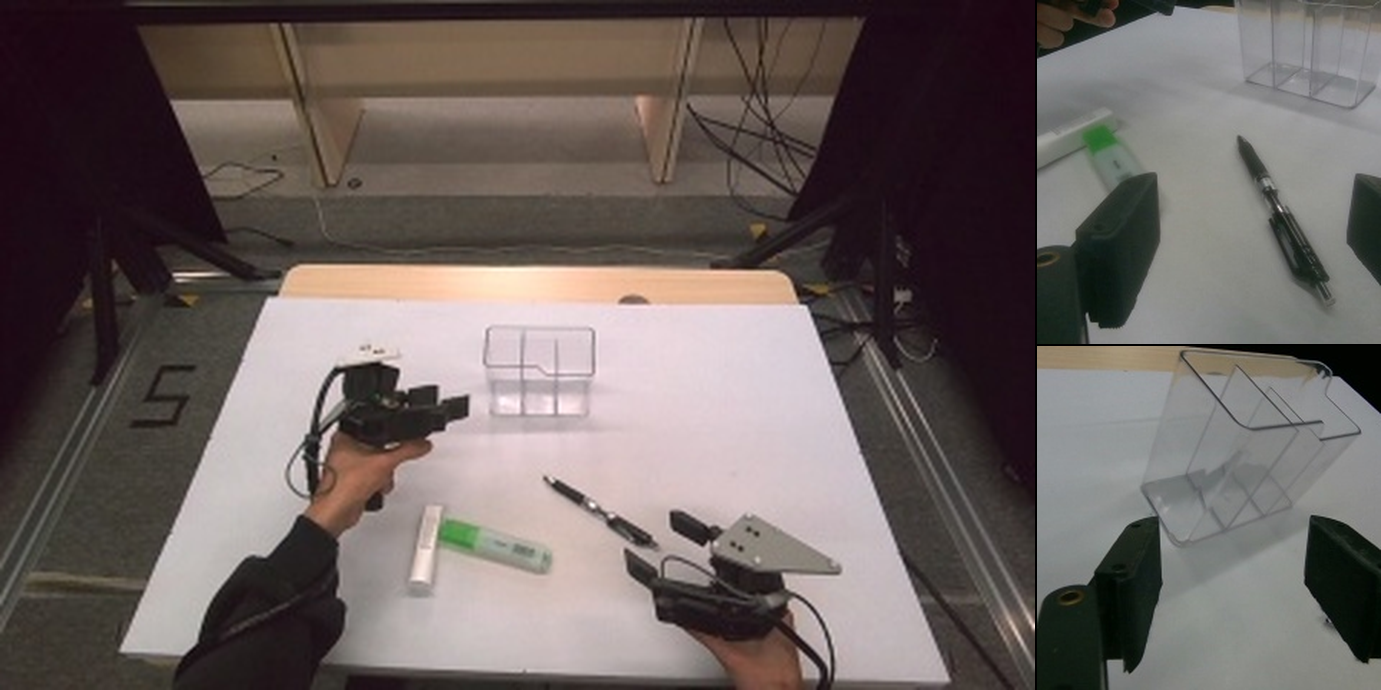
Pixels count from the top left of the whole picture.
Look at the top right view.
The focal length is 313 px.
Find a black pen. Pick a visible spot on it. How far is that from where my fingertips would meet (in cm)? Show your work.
Where the fingertips would meet: at (1250, 190), depth ≈ 11.2 cm
Black pen: at (1282, 219), depth ≈ 18.6 cm
Forward = object depth - fingertip depth = 18.6 - 11.2 = 7.4 cm
Right of the fingertips ≈ 2.5 cm
Down from the fingertips ≈ 2.2 cm
Straight-line distance = √(forward² + right² + down²) = √(7.4² + 2.5² + 2.2²) = 8.1 cm
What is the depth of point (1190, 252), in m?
0.187
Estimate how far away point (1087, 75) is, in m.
0.414
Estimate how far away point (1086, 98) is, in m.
0.361
